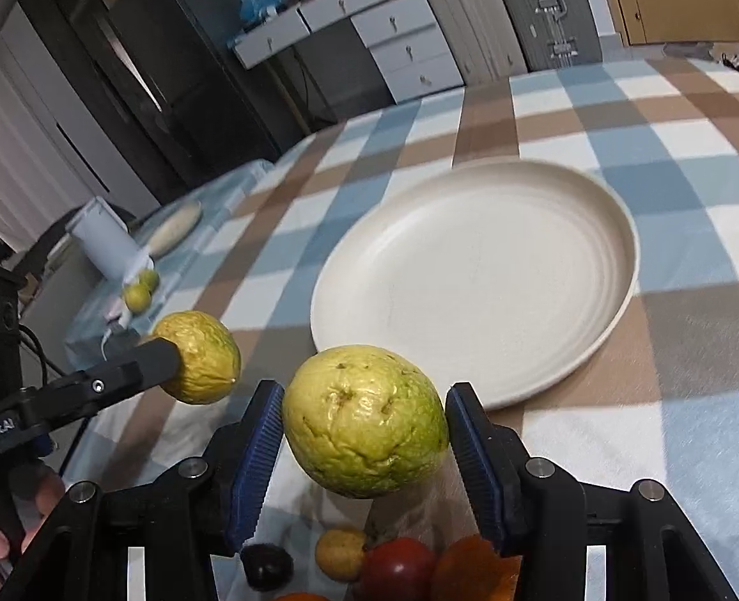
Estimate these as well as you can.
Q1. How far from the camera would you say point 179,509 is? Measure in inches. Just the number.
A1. 2.2

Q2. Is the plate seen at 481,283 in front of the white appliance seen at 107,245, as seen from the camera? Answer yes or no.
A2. Yes

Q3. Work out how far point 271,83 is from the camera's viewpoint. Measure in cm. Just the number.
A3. 196.5

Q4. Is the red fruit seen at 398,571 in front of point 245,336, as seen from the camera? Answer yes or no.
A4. Yes

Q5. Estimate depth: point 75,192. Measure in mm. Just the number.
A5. 2698

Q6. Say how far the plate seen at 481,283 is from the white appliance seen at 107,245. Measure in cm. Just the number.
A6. 110.4

